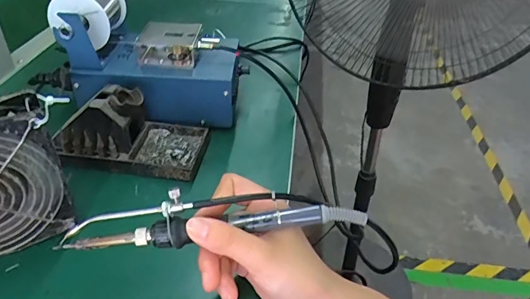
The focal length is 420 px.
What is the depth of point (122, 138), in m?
0.408
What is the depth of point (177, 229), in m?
0.274
